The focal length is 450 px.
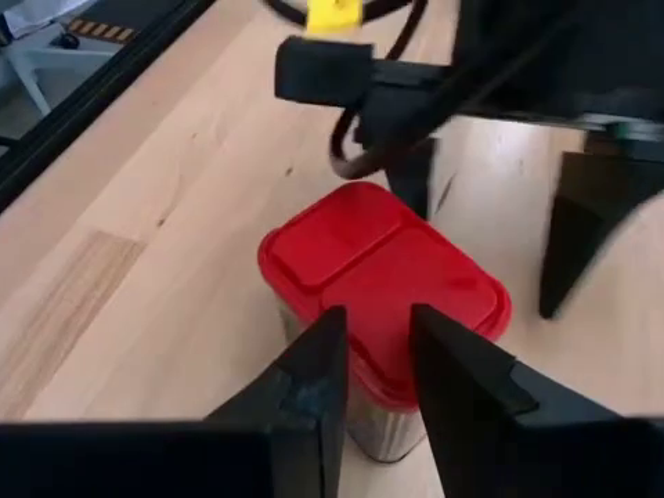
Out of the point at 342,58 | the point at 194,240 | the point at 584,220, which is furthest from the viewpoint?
the point at 194,240

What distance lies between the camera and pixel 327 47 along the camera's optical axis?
0.14 metres

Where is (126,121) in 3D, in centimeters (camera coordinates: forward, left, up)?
(31.7, 14.5, 9.0)

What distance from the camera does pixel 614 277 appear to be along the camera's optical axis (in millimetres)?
217

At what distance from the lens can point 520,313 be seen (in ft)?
0.68

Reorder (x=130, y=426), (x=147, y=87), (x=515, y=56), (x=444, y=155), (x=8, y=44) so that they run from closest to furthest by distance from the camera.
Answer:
(x=130, y=426)
(x=515, y=56)
(x=444, y=155)
(x=147, y=87)
(x=8, y=44)

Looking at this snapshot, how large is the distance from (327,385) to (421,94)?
0.11 m

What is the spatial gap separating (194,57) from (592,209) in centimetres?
31.7

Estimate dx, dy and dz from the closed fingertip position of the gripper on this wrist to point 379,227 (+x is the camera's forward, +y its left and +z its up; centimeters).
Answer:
(2.1, -0.2, 2.5)

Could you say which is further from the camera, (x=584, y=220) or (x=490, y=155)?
(x=490, y=155)

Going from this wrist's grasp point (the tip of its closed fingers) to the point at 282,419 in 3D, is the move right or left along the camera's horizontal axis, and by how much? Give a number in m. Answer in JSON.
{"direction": "left", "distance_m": 0.017}

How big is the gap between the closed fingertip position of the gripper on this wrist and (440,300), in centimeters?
1.9

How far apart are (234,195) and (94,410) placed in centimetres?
13.3

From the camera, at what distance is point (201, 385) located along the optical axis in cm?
19.8

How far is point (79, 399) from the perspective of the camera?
0.20 m

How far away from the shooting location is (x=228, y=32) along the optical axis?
382 mm

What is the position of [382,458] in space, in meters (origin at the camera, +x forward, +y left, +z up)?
(0.167, -0.019, -0.079)

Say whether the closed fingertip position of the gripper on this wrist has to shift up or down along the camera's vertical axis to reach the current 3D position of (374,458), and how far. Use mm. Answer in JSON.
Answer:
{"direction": "down", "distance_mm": 62}

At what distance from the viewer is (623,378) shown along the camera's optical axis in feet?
0.61

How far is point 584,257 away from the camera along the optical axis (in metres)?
0.17

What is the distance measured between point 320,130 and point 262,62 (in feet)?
0.32

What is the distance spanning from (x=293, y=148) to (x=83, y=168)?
0.449ft

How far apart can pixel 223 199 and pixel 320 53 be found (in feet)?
0.46

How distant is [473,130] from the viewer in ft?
0.94

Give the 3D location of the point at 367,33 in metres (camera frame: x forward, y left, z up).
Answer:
(0.366, -0.029, 0.176)

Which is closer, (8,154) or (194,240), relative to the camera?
(194,240)

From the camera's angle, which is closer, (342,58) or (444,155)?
(342,58)
